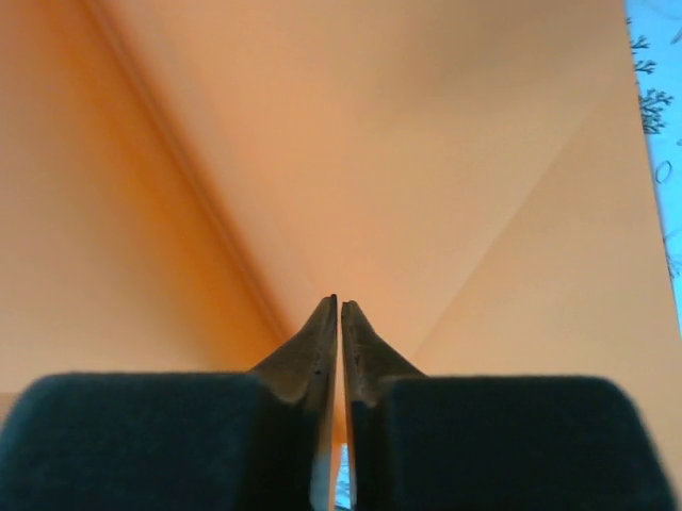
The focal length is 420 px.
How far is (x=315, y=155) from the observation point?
22.6 centimetres

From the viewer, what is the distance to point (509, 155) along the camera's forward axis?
0.162 m

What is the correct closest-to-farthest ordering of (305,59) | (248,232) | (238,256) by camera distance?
1. (305,59)
2. (248,232)
3. (238,256)

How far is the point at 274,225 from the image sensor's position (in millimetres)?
286

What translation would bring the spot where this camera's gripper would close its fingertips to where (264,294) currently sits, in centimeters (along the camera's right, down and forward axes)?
(-6.3, 1.5, 19.9)

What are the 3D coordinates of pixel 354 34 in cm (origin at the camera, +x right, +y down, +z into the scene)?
(0.5, -9.2, 17.4)

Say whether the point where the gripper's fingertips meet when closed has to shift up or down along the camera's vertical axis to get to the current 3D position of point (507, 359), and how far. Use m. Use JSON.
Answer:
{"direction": "down", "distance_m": 0.036}

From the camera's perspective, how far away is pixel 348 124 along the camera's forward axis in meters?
0.201

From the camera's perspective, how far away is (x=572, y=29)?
0.128 m

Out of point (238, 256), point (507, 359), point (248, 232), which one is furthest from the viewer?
point (238, 256)

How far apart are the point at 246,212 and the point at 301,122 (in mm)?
99

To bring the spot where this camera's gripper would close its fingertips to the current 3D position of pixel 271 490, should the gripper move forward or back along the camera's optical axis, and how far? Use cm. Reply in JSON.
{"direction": "back", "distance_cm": 10.3}

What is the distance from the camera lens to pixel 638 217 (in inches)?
5.71

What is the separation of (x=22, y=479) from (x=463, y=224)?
0.182 m

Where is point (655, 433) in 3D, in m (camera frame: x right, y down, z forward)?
(0.141, 0.081, 0.187)

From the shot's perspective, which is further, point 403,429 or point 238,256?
point 238,256

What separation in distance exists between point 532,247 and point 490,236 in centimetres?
1.8

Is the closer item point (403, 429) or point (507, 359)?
point (403, 429)

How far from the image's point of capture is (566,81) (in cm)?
13.7

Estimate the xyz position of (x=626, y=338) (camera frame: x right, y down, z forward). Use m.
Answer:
(0.117, 0.035, 0.172)

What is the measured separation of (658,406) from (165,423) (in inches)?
8.51

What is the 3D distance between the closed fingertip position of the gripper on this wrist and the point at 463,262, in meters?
0.082

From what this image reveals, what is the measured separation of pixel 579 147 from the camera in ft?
0.476

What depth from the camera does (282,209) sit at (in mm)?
270

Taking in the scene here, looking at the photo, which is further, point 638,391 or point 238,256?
point 238,256

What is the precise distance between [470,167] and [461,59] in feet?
0.140

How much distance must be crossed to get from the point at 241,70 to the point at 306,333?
176 mm
